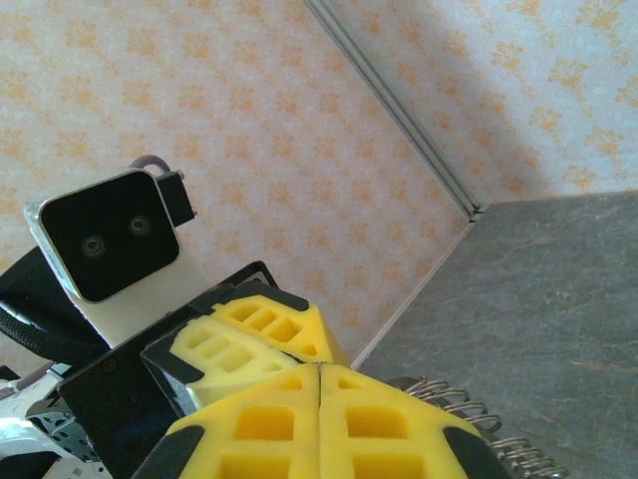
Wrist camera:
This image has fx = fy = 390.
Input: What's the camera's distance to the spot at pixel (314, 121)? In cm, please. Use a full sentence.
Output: The depth at the spot at pixel (314, 121) is 82.0 centimetres.
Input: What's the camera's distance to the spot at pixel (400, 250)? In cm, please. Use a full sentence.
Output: The depth at the spot at pixel (400, 250) is 90.7 centimetres.
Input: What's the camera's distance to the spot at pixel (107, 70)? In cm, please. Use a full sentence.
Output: The depth at the spot at pixel (107, 70) is 68.0 centimetres.
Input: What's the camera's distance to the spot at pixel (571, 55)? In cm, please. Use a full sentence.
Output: The depth at the spot at pixel (571, 55) is 54.2 centimetres.
